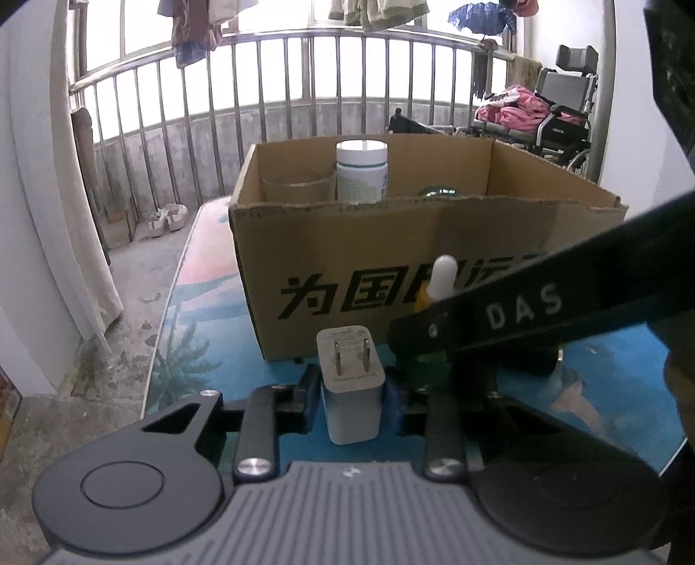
From where this photo was taken, how far away is the point at column 521, row 122 in centimeters? Answer: 117.9
What's the camera depth reading for the point at column 441, row 238 in centimeters? Answer: 18.5
Can you measure the point at column 352, row 218 to the point at column 441, row 238 in centimeters? Answer: 5.6
Does the point at column 352, row 218 fall at a range of less than 10 centimeters from the camera? Answer: no
